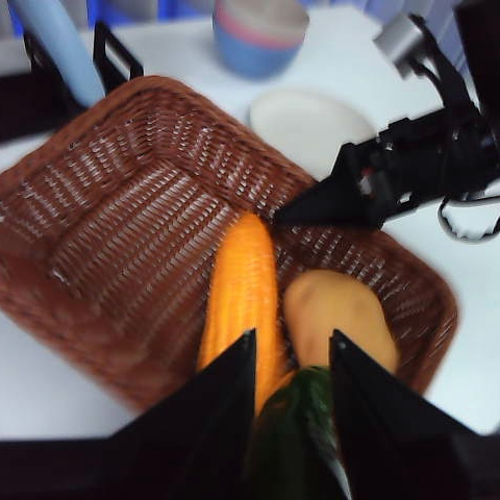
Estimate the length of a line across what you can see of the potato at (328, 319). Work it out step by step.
Physical size ≈ 7.4 cm
Edges: (284, 317), (385, 323)
Size in pixels = √((385 - 284)² + (323 - 317)²) = 101 px
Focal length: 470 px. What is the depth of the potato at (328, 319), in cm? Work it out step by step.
Distance = focal length · physical size / size in pixels = 470 · 7.4 / 101 = 34.4 cm
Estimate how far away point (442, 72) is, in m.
0.29
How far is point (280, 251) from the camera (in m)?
0.43
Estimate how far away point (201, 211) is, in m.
0.43
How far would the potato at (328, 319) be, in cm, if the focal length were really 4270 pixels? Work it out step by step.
Distance = focal length · physical size / size in pixels = 4270 · 7.4 / 101 = 312.9 cm
